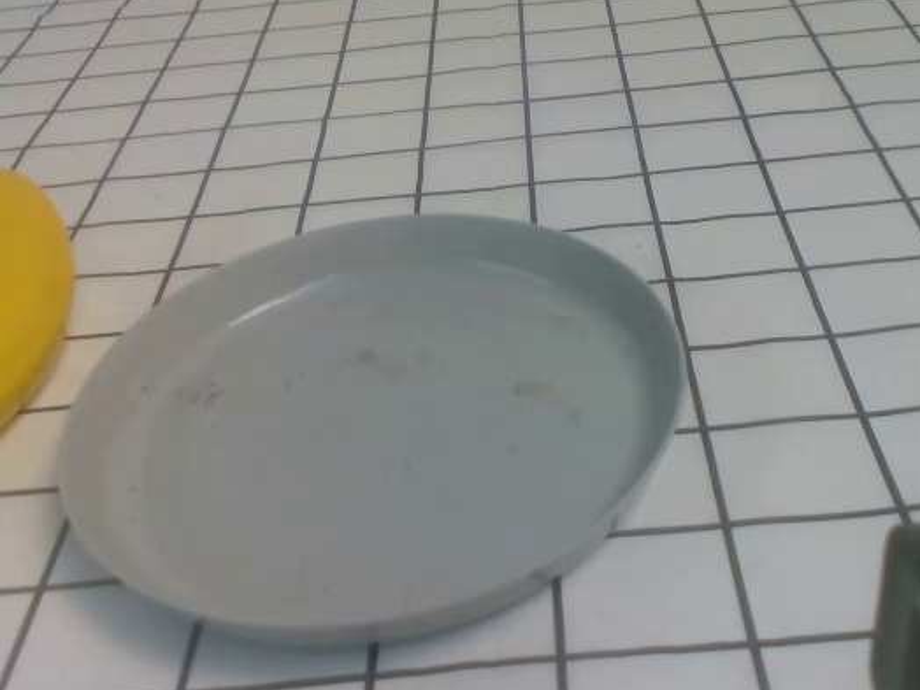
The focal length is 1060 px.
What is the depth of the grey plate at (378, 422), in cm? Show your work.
Physical size ~ 18.3 cm
Edges: (60, 483), (683, 380)
Size in pixels = sqrt((683 - 60)**2 + (483 - 380)**2) = 631 px
Depth = focal length * physical size / size in pixels = 1060 * 18.3 / 631 = 30.7 cm
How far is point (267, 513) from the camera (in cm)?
31.1
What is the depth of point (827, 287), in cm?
37.2
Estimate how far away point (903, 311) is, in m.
0.357
